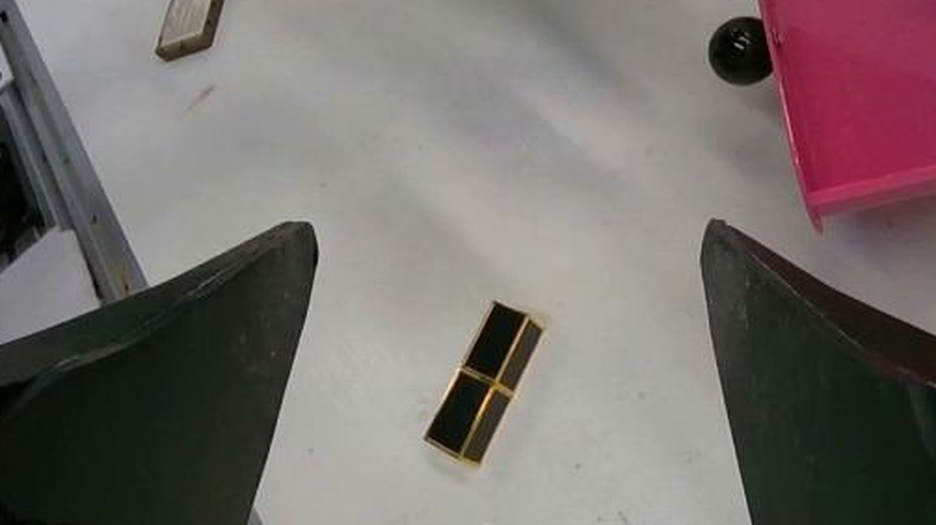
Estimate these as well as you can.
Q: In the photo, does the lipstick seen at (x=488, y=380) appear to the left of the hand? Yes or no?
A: Yes.
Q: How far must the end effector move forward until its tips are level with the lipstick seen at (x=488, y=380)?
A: 5.7 cm.
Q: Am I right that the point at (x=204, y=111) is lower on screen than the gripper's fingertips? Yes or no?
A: No.
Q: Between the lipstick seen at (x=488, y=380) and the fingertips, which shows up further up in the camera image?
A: The fingertips.
